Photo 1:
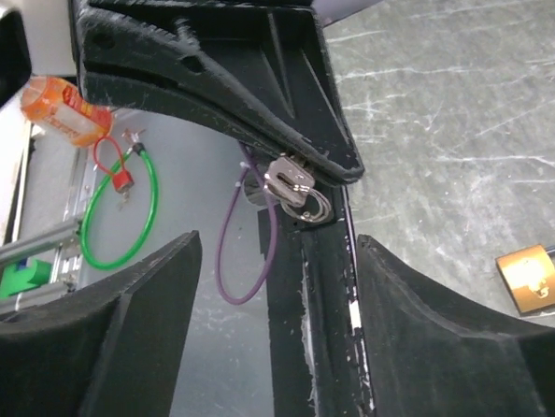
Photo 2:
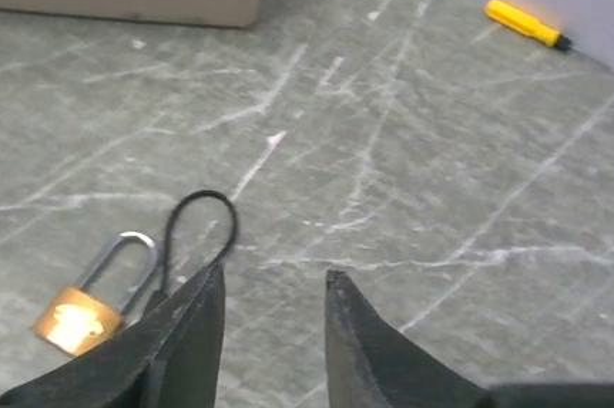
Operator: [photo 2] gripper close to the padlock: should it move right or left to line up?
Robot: left
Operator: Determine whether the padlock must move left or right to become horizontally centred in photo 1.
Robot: left
